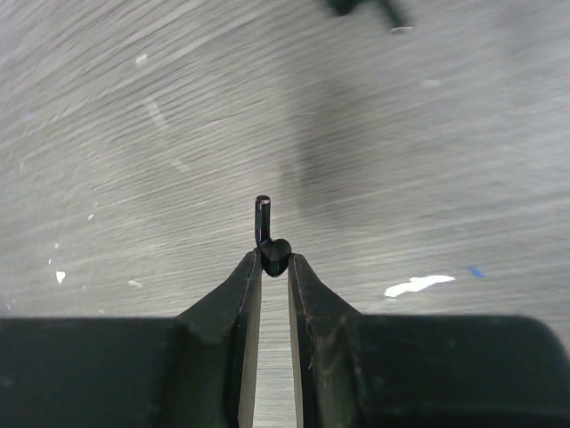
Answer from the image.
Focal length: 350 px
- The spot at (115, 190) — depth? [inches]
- About 7.7 inches.
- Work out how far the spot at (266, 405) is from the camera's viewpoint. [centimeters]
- About 24.3 centimeters.
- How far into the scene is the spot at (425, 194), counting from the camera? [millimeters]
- The camera is 148 millimeters from the spot at (425, 194).
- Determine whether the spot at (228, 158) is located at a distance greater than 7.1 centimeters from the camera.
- Yes.
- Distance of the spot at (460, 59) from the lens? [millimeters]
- Looks like 123 millimeters.
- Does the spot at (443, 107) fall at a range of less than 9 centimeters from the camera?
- No.
